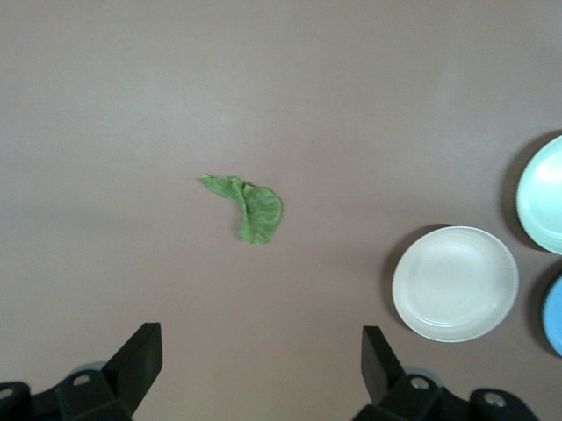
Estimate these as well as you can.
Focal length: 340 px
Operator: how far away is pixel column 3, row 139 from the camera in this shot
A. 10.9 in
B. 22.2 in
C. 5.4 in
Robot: B
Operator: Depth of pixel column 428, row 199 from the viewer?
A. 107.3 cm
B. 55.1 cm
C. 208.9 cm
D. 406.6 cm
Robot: B
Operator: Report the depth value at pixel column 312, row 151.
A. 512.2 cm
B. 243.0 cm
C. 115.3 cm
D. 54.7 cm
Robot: D
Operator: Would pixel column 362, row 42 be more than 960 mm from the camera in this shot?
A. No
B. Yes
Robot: A
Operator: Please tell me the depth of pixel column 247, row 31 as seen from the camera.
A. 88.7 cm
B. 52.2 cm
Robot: B
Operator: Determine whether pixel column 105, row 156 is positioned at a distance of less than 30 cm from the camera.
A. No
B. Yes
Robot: A
